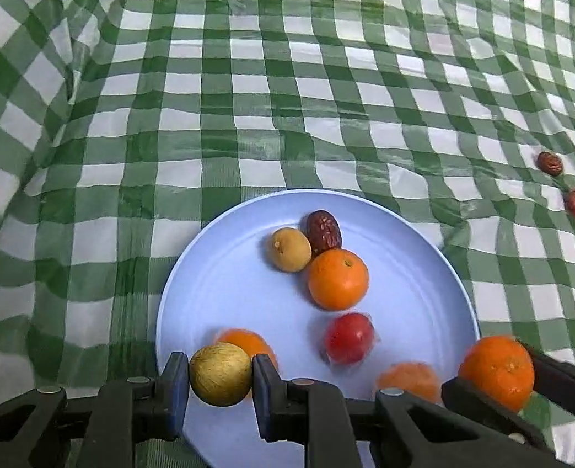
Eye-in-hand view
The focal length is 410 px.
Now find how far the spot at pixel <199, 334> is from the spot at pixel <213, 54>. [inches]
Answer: Roughly 11.4in.
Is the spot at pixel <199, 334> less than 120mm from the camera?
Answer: No.
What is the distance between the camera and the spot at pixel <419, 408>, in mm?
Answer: Roughly 89mm.
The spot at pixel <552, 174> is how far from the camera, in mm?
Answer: Roughly 382mm.
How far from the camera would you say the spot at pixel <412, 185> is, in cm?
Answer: Roughly 33.4cm.
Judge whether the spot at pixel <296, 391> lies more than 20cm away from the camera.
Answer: No.
